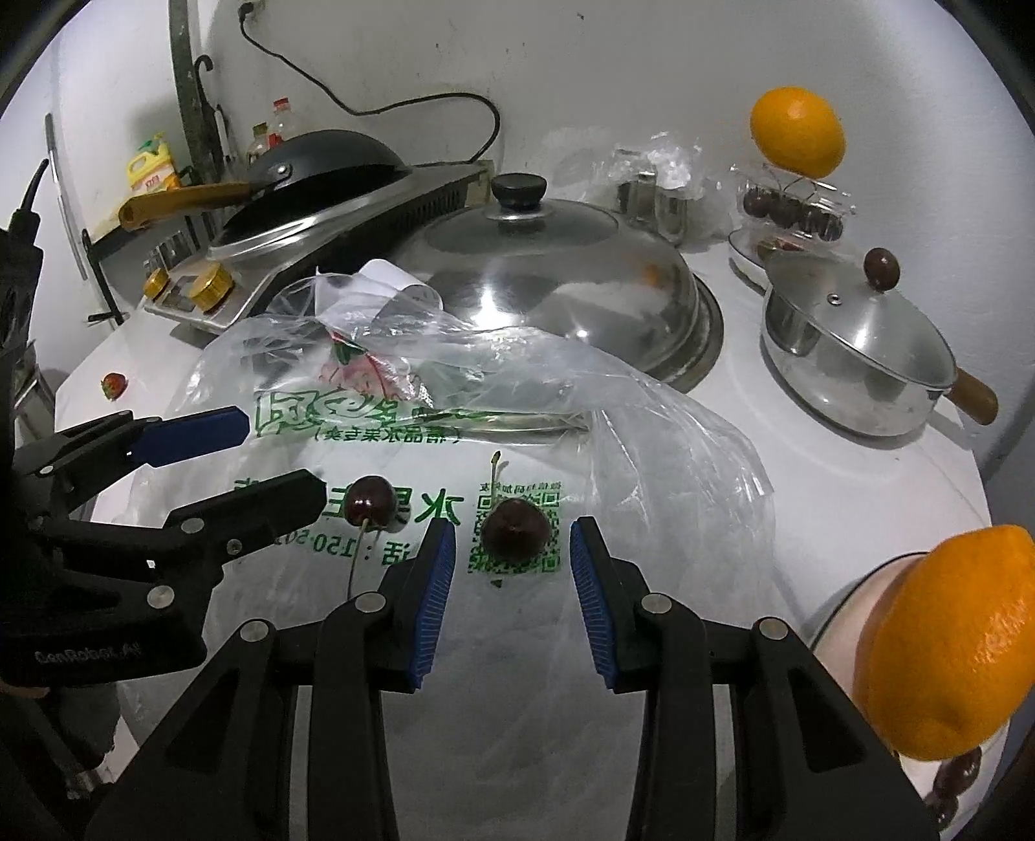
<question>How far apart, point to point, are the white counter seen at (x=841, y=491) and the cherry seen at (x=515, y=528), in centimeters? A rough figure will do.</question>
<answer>19 cm</answer>
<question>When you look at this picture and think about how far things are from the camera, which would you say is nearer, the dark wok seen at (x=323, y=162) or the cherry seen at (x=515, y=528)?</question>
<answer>The cherry</answer>
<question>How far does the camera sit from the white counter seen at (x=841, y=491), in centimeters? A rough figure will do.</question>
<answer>17 cm</answer>
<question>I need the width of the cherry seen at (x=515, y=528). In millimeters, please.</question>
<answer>28 mm</answer>
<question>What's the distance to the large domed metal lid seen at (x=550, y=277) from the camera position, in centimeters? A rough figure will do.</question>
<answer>23 cm</answer>
